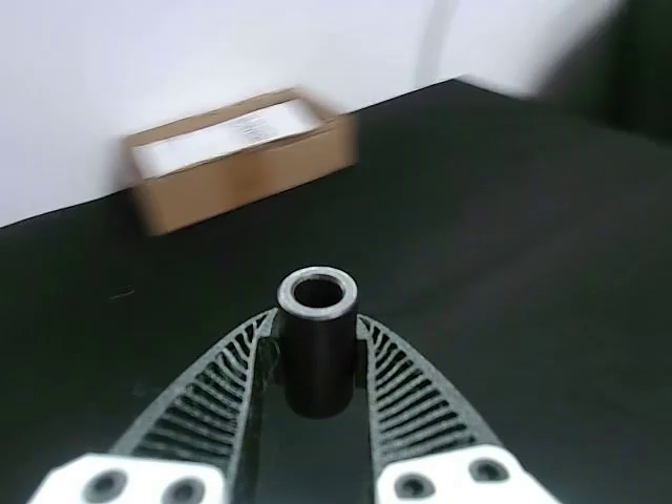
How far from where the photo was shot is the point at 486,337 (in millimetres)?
277

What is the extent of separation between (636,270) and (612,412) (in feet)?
0.38

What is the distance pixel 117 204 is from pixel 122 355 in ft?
0.66

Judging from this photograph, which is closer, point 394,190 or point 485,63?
point 394,190

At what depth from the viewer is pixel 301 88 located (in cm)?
55.8

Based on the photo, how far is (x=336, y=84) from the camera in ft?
1.92

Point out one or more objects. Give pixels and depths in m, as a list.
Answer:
- black sleeve (317, 348): 0.114 m
- box (238, 158): 0.408 m

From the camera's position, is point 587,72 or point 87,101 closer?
point 87,101

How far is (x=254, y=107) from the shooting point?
51.8 centimetres

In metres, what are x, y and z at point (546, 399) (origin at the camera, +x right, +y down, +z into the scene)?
(0.108, 0.077, 0.241)

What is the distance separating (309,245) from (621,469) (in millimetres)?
240

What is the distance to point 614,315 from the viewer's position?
0.911 ft

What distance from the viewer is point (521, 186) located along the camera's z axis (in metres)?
0.40

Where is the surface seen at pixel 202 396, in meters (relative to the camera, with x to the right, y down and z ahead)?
(-0.026, 0.031, 0.097)

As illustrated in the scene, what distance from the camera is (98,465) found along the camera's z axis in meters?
0.07

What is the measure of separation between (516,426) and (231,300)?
0.19m

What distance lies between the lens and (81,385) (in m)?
0.28

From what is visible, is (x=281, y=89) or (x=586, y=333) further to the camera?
(x=281, y=89)
